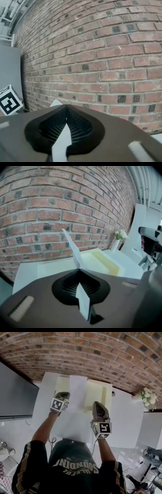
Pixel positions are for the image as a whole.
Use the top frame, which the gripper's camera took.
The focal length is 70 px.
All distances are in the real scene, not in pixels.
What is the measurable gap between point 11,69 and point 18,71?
79 millimetres

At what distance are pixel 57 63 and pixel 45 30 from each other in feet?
1.211

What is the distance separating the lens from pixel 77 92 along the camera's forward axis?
401mm

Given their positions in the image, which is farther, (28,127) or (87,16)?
(87,16)

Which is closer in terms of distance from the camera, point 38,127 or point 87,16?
point 38,127

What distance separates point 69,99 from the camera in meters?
0.432

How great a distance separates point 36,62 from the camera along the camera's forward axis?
1.743ft

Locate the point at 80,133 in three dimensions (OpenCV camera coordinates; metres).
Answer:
(0.001, 0.065, 0.073)

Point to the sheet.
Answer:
(60, 148)

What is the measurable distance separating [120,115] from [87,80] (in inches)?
10.39

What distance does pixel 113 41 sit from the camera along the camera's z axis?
285 millimetres

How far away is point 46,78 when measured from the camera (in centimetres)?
49.5

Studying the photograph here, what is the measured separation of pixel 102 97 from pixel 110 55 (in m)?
0.217

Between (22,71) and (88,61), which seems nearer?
(88,61)

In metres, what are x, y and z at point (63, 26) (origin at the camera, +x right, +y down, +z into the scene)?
(-0.114, -0.400, 0.371)

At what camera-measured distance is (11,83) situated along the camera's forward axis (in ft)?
1.621

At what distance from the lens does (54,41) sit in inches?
16.42

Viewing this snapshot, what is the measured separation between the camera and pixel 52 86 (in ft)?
1.575
